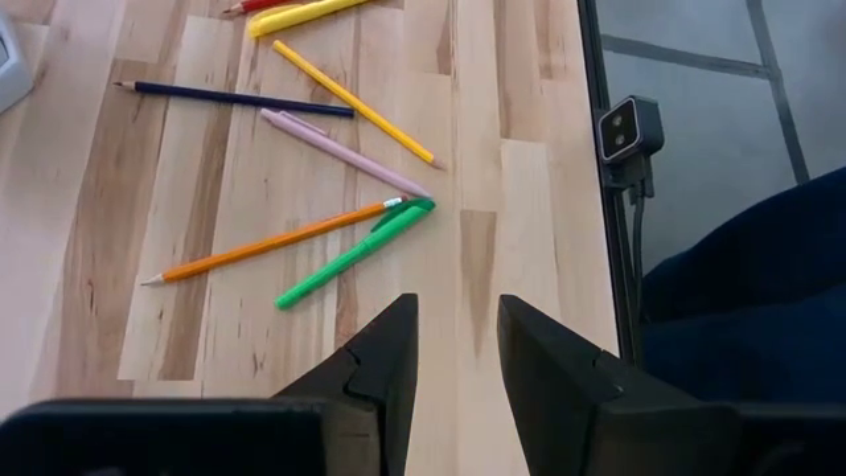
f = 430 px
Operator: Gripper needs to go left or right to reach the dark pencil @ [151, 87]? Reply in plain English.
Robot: Relative to my fingers, the dark pencil @ [151, 87] is on my left.
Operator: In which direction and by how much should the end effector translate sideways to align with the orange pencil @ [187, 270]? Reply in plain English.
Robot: The lateral offset of the orange pencil @ [187, 270] from the gripper fingertips is 6.8 in to the left.
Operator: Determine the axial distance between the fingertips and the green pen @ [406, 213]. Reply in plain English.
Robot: Depth-wise, along the approach, the green pen @ [406, 213] lies in front of the fingers by 8.8 in.
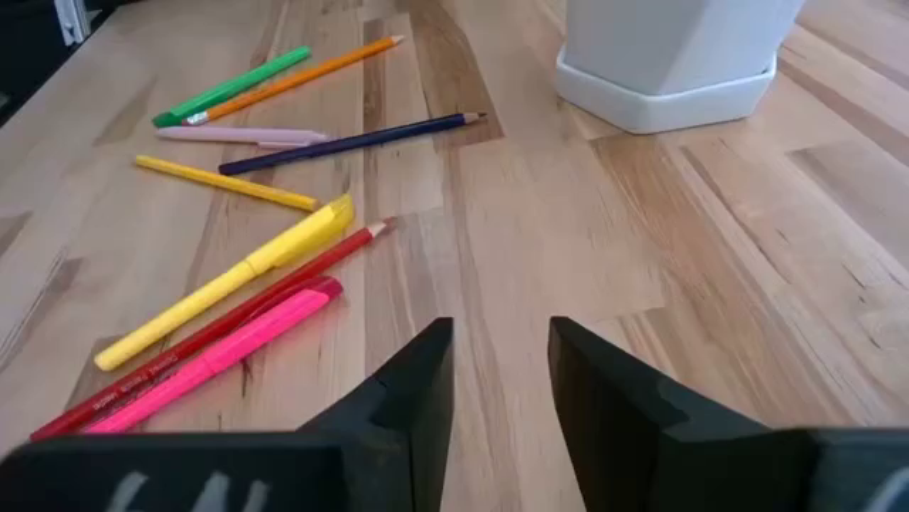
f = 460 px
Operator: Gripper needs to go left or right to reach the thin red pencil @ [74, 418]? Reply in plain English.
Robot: Relative to my fingers, the thin red pencil @ [74, 418] is on my left.
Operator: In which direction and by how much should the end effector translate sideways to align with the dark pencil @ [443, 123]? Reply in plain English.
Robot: The lateral offset of the dark pencil @ [443, 123] from the gripper fingertips is 0.9 in to the left.
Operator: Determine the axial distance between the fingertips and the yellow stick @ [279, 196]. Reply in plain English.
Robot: Depth-wise, along the approach, the yellow stick @ [279, 196] lies in front of the fingers by 6.5 in.
